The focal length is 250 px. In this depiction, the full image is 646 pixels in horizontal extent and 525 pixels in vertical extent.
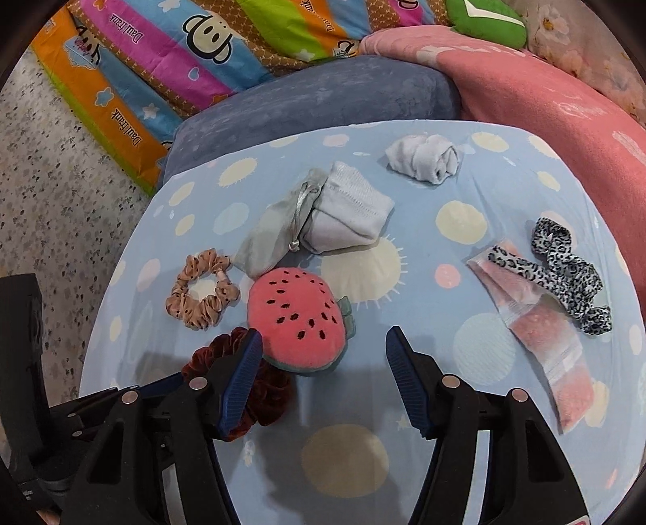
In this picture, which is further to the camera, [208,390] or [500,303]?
[500,303]

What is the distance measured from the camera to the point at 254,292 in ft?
0.495

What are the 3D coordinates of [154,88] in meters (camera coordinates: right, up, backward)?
(-0.496, 0.533, -0.450)

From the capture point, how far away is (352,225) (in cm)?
17.3

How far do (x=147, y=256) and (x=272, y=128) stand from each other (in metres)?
0.313

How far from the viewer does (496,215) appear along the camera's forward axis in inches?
6.89

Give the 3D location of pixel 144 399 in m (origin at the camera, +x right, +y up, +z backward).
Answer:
(-0.065, -0.046, -0.064)

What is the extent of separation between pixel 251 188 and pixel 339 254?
152mm

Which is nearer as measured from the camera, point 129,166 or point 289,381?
point 289,381

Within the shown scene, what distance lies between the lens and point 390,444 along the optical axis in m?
0.116

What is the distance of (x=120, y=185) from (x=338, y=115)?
22.90 inches

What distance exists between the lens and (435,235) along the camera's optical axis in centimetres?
17.9

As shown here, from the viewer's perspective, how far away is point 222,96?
0.601m

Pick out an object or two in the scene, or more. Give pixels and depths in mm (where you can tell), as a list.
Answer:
- grey-blue cushion (315,101): 418 mm
- folded white cloth (351,206): 171 mm
- leopard hair band (565,266)
- crumpled white tissue (424,158): 186 mm
- green plush (484,20)
- watermelon plush (298,318): 132 mm

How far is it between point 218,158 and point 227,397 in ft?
1.298

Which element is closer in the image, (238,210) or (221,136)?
(238,210)

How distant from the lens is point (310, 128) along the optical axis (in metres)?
0.424

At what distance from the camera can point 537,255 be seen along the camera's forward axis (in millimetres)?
146
